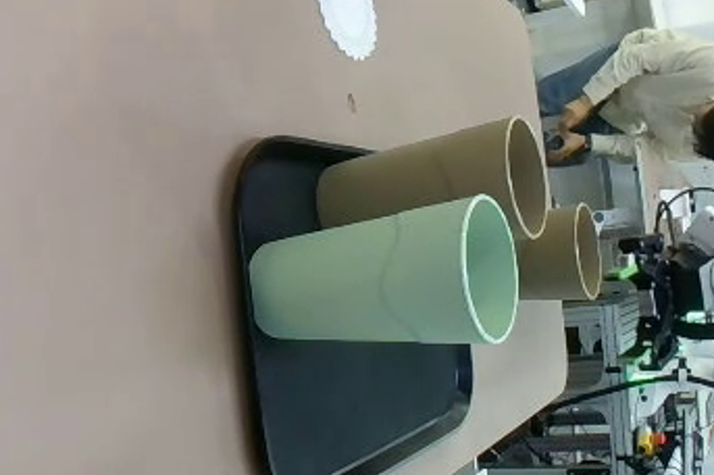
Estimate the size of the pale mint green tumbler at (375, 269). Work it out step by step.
Actual span ≈ 17.0 cm
Endpoints: (250, 269), (517, 269)
Span in the image = 517 − 250 = 267 px
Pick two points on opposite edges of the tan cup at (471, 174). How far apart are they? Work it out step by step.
Actual span ≈ 15.6 cm
Endpoints: (335, 166), (545, 179)
Span in the image = √((545 − 335)² + (179 − 166)²) = 210 px
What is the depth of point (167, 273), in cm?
42.1
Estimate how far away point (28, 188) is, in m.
0.338
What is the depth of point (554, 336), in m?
1.088
